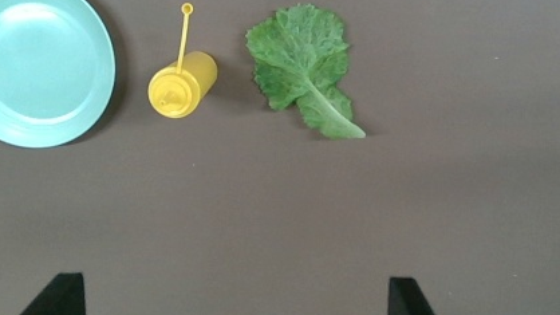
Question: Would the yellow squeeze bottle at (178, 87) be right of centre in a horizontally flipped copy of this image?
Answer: Yes

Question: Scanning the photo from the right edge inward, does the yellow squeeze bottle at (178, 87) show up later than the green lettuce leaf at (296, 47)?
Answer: Yes

